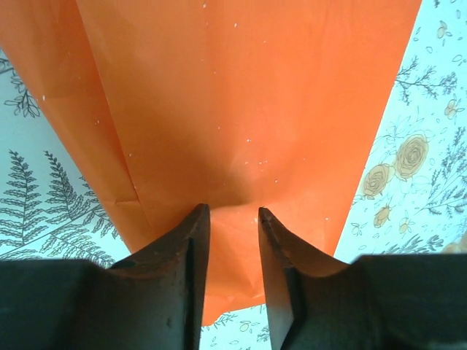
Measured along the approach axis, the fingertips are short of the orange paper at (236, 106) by 3.6 cm.
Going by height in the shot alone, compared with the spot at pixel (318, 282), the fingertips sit higher.
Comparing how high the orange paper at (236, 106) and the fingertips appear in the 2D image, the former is higher.
